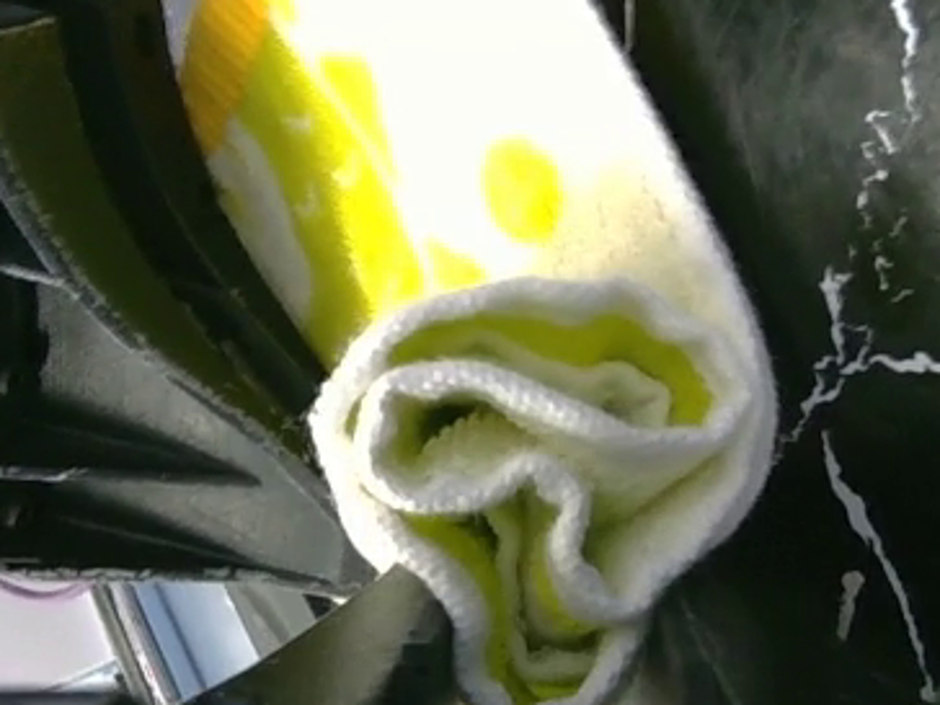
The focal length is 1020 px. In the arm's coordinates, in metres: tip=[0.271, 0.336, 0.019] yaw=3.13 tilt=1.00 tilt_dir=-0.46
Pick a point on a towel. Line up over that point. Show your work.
Towel: at (458, 192)
Where the gripper would land: (622, 486)
Offset right in the picture ≈ -0.022 m
Offset up in the picture ≈ 0.044 m
Picture right, in the arm's axes = (cos(yaw), sin(yaw)) = (cos(3.13), sin(3.13)) = (-1.000, 0.012)
Picture up, in the arm's axes = (-sin(yaw), cos(yaw)) = (-0.012, -1.000)
Move = offset right × picture right + offset up × picture up = -0.022 × (-1.000, 0.012) + 0.044 × (-0.012, -1.000) = (0.021, -0.044) m
Target = tip + move = (0.271, 0.336) + (0.021, -0.044) = (0.292, 0.292) m
Distance to move = √(0.021² + (-0.044)²) = 0.049 m
Already lined up (within 0.02 m)? 0.049 ≥ 0.02, so no
